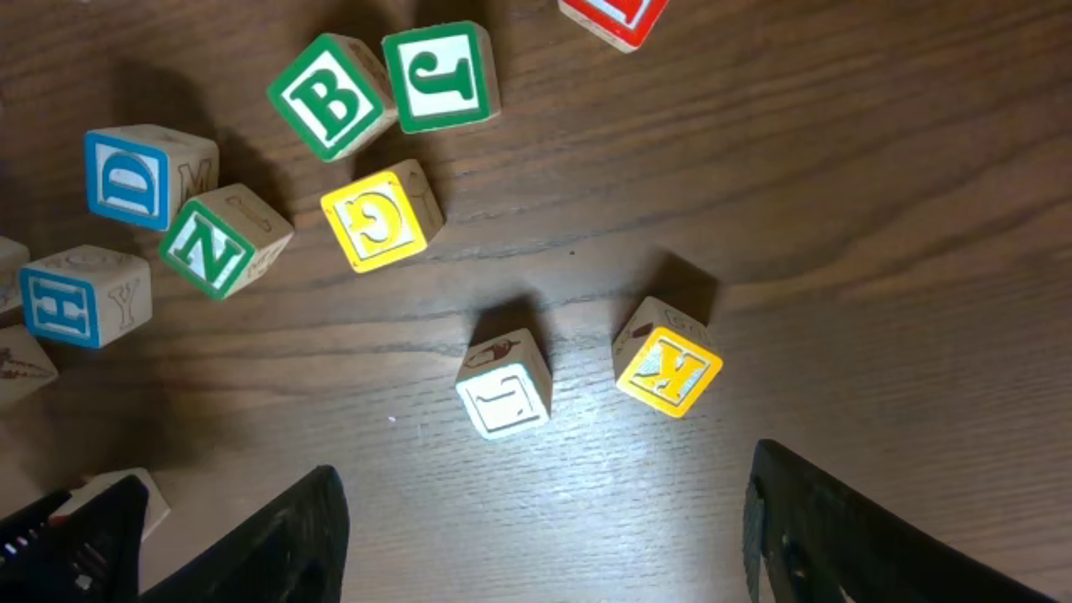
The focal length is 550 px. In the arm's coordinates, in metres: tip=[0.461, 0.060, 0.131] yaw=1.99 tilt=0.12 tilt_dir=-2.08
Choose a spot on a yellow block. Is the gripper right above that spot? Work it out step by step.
Yellow block: pixel (667, 376)
Going straight down, the gripper lands at: (557, 275)
Error right in the picture: about 0.043 m
Error up in the picture: about -0.030 m
Picture right, in the arm's axes = (cos(yaw), sin(yaw)) = (cos(1.99), sin(1.99)) = (-0.407, 0.913)
Picture up, in the arm's axes = (-sin(yaw), cos(yaw)) = (-0.913, -0.407)
Move = error right * picture right + error up * picture up = 0.043 * (-0.407, 0.913) + (-0.030) * (-0.913, -0.407) = (0.010, 0.051) m
Goal = tip + move = (0.461, 0.060) + (0.010, 0.051) = (0.471, 0.111) m
Length of the move = sqrt(0.010^2 + 0.051^2) = 0.052 m
Lined up (within 0.02 m)? 0.052 >= 0.02, so no
